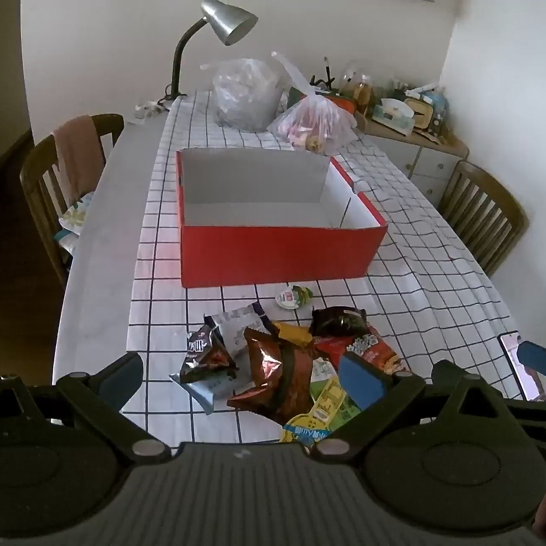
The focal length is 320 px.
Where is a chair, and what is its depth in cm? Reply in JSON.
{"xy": [46, 155], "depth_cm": 67.8}
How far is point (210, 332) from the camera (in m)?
0.309
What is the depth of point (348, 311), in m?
0.377
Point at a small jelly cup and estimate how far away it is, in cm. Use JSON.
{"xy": [292, 297], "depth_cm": 41.0}
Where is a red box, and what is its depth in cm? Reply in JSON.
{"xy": [279, 247], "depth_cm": 38.6}
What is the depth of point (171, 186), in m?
0.588
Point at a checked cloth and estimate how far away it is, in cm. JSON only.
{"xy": [413, 268], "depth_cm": 50.2}
